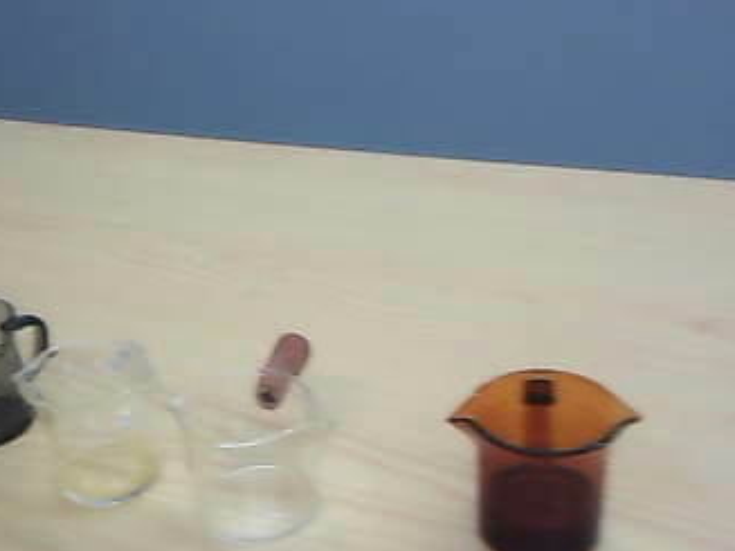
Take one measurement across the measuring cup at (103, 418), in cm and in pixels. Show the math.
True size ≈ 5.8 cm
Opposite edges: (51, 439), (153, 398)
Size in the image = √((153 - 51)² + (439 - 398)²) = 110 px
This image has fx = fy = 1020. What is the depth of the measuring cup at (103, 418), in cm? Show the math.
Depth = focal length · true size / size in the image = 1020 · 5.8 / 110 = 53.8 cm
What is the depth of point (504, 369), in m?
0.537
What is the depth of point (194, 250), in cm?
70.1
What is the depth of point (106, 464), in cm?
50.8
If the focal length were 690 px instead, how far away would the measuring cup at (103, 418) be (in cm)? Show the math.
Depth = focal length · true size / size in the image = 690 · 5.8 / 110 = 36.4 cm
